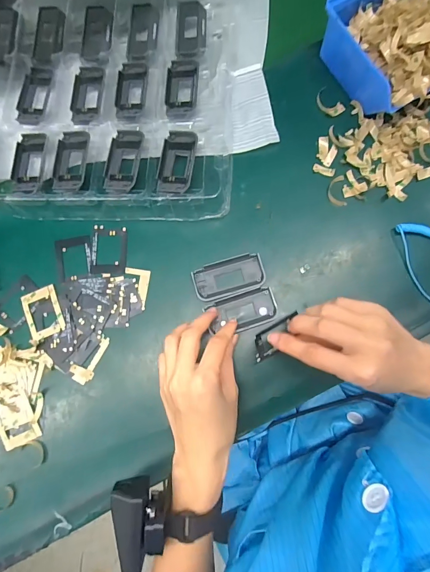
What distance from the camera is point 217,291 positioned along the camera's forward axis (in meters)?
0.366

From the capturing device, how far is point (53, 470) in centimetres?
35.2

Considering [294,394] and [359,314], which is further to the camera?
[294,394]

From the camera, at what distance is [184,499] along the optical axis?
295 mm

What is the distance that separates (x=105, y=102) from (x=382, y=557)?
1.587 ft

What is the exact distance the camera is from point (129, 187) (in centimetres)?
37.4

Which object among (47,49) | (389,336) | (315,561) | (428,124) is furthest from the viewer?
(47,49)

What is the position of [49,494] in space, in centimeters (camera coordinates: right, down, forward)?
(-16.8, 21.2, 34.6)

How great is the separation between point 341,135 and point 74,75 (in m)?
0.328

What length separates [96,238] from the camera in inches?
15.25

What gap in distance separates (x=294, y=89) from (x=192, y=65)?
125mm

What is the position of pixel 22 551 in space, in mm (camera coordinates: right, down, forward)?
(-191, 265, 338)

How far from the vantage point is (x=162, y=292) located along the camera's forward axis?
0.373m

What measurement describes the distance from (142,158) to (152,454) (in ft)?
1.028

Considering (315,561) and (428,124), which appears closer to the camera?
(315,561)

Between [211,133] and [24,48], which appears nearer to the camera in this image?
[211,133]

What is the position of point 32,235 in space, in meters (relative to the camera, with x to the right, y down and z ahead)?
(-0.207, -0.057, 0.391)

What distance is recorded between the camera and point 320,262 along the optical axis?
37.1 centimetres

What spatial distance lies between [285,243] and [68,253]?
0.243 meters

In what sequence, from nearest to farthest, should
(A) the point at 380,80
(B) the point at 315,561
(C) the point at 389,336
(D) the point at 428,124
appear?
(B) the point at 315,561
(C) the point at 389,336
(A) the point at 380,80
(D) the point at 428,124

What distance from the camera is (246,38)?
1.414 feet

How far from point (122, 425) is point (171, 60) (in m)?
0.421

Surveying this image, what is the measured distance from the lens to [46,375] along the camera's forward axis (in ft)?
1.199
